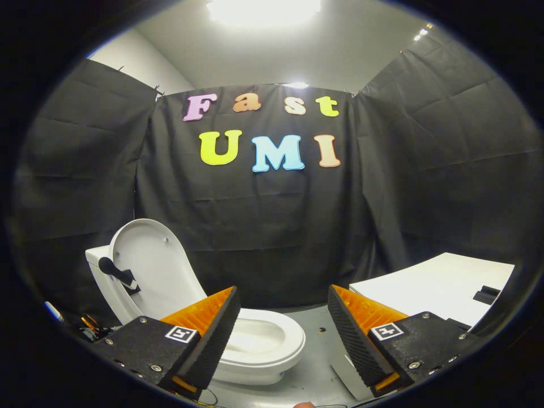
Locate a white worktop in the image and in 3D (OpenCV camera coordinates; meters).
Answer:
[428, 289], at (0.360, 0.226, 0.269)

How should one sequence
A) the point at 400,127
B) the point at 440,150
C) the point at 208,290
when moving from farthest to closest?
the point at 208,290 > the point at 400,127 > the point at 440,150

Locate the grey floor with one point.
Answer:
[315, 362]

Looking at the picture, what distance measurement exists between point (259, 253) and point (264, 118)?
44.00 inches

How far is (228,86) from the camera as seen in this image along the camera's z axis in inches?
50.40

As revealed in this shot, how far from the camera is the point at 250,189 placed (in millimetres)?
1213

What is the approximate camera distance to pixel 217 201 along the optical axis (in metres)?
1.18

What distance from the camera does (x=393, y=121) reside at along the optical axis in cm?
95.7

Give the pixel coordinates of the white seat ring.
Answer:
(281, 335)

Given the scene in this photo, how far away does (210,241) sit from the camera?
44.99 inches

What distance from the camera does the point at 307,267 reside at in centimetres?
118.9

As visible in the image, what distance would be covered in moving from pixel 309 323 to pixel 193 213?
1.07m

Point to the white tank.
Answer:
(98, 266)

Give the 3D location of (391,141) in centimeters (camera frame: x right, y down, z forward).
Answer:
(78.2, -48.8, 98.5)

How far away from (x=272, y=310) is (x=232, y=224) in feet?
2.48

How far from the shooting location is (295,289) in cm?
116.8

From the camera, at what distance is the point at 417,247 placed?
72.4 cm

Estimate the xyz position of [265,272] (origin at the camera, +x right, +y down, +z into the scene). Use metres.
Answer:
(-0.050, 0.519, 1.159)

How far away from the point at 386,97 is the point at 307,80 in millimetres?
958

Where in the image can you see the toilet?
[258, 345]

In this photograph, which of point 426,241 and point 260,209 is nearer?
point 426,241

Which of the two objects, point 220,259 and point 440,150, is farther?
point 220,259
